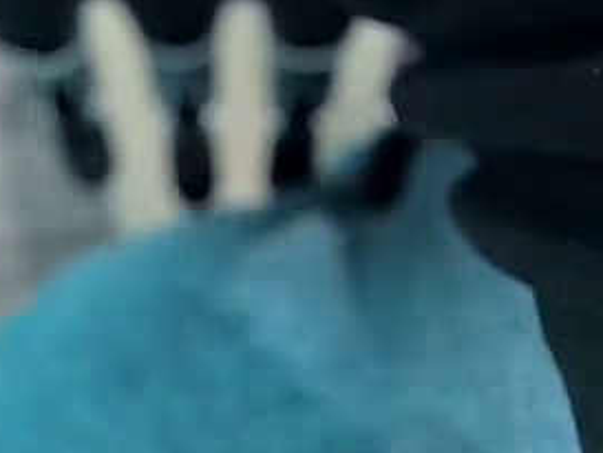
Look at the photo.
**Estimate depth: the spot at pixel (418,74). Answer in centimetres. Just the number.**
7.4

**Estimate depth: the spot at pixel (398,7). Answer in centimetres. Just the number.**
7.3

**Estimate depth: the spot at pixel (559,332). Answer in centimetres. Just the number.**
7.3

